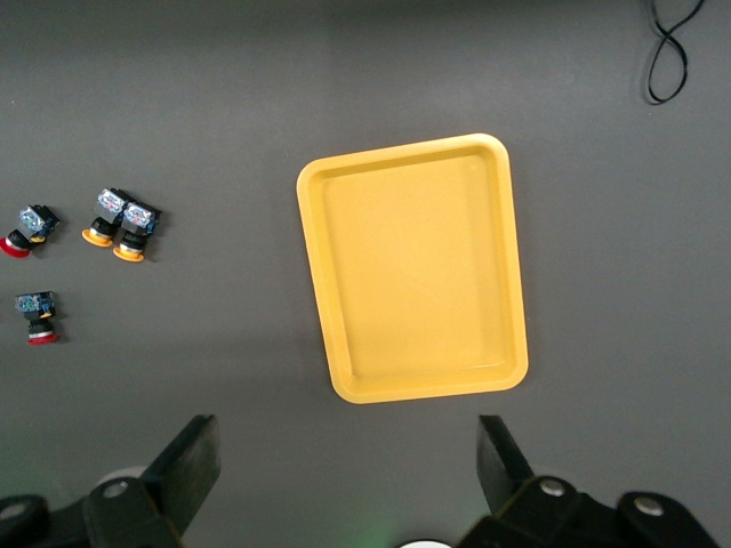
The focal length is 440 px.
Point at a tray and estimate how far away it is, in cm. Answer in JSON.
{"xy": [409, 223], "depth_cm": 58.5}
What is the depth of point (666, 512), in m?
0.092
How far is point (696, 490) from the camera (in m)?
0.616
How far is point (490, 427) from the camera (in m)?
0.137
